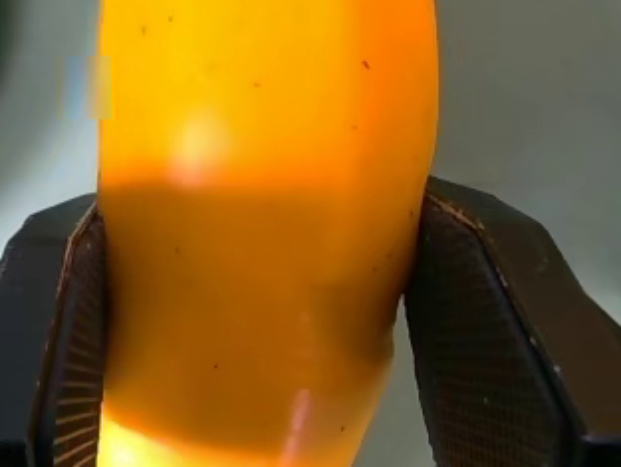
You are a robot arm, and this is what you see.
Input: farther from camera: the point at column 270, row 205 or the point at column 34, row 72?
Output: The point at column 34, row 72
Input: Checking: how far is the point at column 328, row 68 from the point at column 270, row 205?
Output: 0.015 m
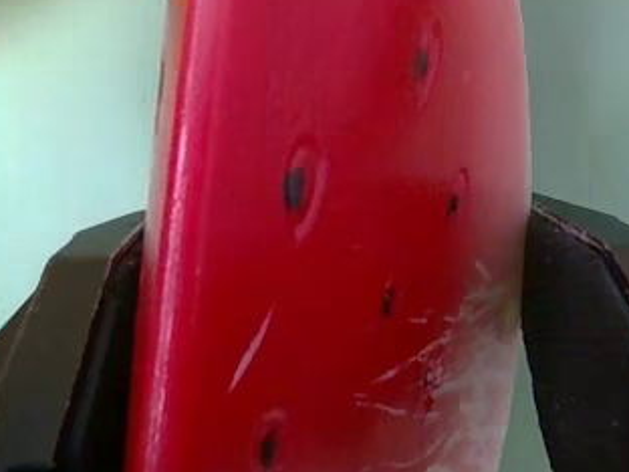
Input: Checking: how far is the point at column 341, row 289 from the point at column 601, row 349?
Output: 0.026 m
